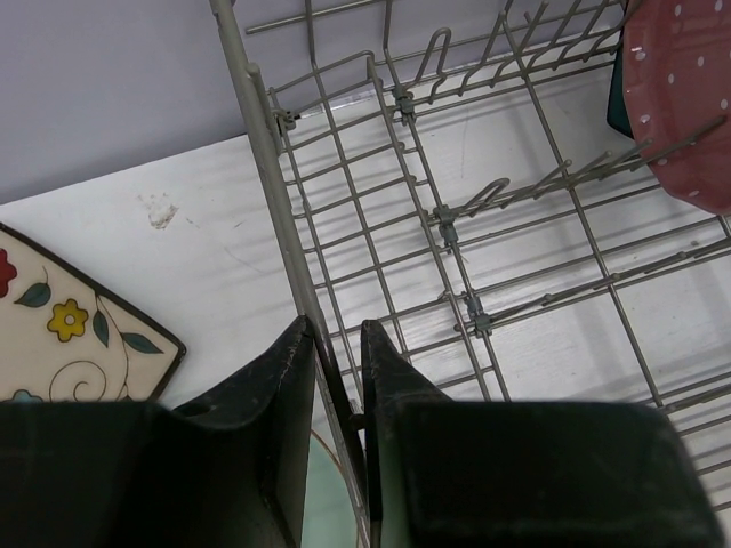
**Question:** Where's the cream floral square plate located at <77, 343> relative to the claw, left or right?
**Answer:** Left!

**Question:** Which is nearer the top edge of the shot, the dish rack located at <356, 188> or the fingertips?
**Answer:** The dish rack located at <356, 188> is nearer the top of the shot than the fingertips.

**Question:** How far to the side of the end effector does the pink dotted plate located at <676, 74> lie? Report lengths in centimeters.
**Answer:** That's 23.0 cm to the right.

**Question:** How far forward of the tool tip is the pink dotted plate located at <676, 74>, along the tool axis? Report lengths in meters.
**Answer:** About 0.231 m along the axis.

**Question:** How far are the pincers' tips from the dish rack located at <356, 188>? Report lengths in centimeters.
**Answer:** roughly 26.7 cm

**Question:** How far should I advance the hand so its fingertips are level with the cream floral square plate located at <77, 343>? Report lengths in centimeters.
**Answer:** 10.6 cm in the pointing direction.

